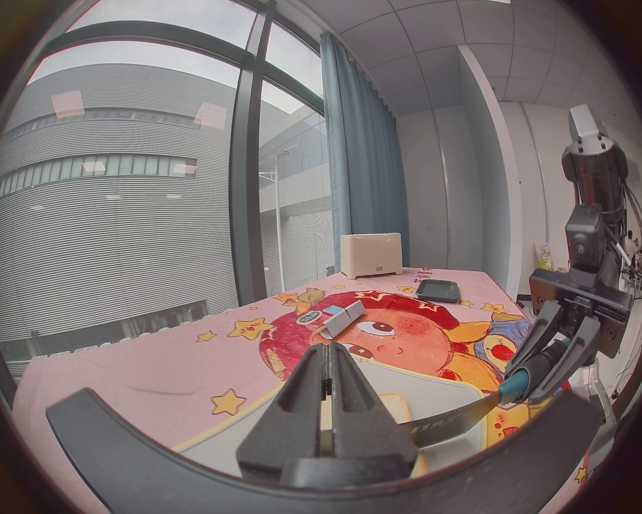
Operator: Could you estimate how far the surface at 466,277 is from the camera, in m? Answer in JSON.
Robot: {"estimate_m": 0.509}
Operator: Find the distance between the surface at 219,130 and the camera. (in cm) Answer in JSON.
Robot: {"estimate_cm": 66.3}
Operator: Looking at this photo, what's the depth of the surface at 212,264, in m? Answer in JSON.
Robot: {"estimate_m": 0.713}
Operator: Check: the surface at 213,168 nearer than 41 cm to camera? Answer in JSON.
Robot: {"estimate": false}
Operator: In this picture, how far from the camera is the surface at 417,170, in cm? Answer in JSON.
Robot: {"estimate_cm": 241.5}
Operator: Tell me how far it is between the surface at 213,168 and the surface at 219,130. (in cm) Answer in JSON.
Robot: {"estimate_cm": 20.7}
